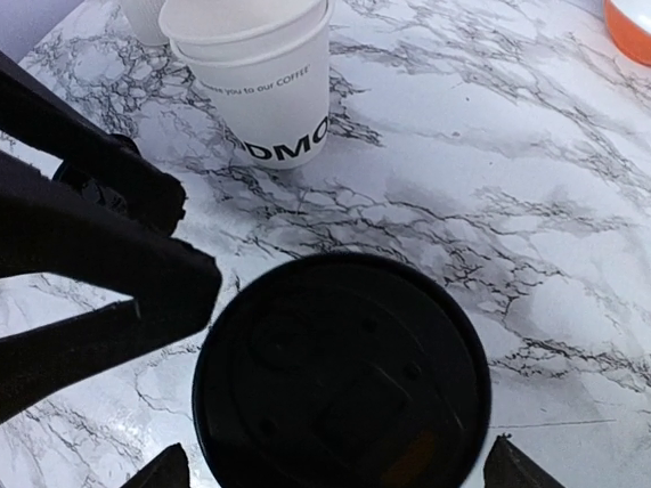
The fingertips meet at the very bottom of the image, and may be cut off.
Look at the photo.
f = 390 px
gripper-frame in-plane TCP move to the orange bowl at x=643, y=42 ... Right: 29.5 cm, then up: 17.4 cm
gripper-frame in-plane TCP move to the paper cup at x=270, y=97 ... Left: 3.3 cm, then up: 8.5 cm
gripper-frame in-plane TCP move to the black lid at x=341, y=381 ... Right: 0.1 cm, then up: 1.8 cm
